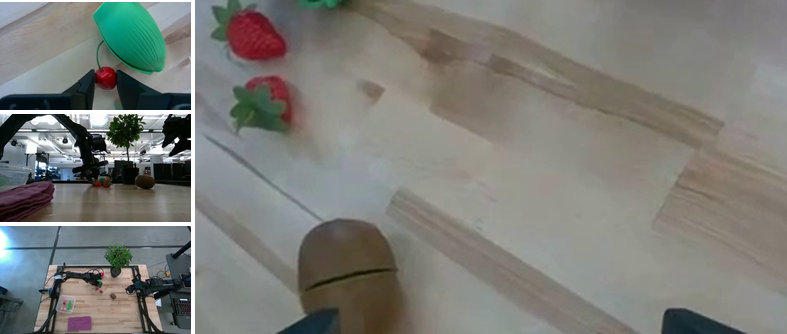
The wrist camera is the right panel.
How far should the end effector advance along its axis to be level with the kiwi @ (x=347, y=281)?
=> about 5.2 inches
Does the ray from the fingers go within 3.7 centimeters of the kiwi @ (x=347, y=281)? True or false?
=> false
